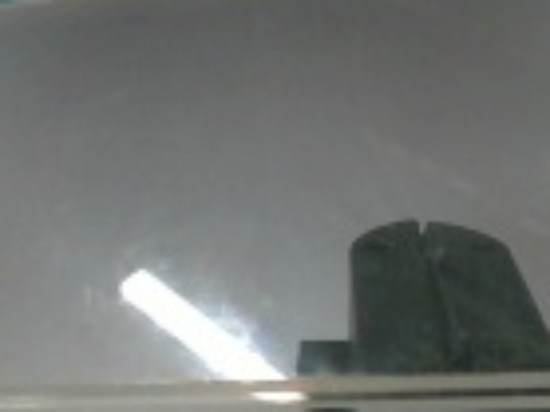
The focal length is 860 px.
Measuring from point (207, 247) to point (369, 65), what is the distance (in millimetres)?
49

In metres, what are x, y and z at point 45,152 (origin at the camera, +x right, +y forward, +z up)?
(-0.052, 0.204, 0.012)

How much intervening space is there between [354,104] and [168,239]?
4.6 cm

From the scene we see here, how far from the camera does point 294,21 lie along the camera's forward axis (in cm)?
18.8

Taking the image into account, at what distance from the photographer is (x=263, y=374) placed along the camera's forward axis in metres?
0.153

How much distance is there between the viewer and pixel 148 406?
16.3cm

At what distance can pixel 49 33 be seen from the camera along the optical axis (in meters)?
0.222

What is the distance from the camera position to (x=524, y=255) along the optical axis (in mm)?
135

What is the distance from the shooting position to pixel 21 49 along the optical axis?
0.734 ft

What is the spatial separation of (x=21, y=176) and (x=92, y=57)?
0.108 ft

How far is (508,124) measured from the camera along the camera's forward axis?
0.502 feet

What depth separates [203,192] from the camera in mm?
179

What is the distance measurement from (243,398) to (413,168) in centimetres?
5.2

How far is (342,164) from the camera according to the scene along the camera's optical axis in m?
0.167

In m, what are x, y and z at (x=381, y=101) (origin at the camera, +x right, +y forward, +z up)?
(0.021, 0.169, 0.020)

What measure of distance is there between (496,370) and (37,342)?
125 mm

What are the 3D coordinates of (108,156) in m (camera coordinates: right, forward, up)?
(-0.036, 0.195, 0.011)
